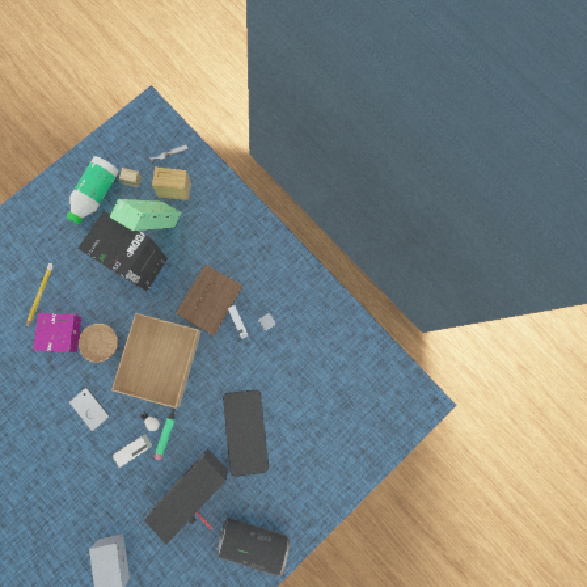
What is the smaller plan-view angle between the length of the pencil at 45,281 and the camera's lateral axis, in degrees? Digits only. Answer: 74
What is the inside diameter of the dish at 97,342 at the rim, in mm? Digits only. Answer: 73
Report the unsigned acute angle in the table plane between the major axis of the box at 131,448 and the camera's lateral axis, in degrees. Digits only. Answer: 33
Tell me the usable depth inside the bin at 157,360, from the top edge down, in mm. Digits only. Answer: 51
